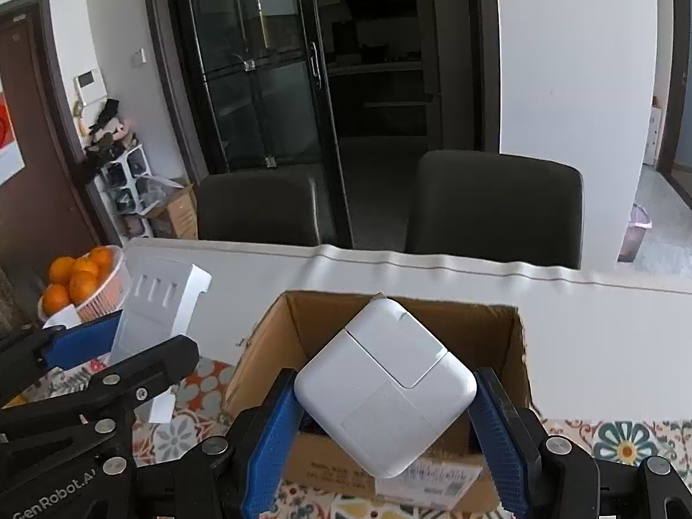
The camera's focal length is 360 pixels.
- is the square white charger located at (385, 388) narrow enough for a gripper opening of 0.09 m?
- Yes.
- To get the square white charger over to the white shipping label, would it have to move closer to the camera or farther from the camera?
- Farther.
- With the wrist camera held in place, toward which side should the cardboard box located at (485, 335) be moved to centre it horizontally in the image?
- Left.
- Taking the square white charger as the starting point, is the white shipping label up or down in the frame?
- Down.
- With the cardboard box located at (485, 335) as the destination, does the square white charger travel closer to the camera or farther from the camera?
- Farther.
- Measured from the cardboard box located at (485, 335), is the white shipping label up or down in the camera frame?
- Down.
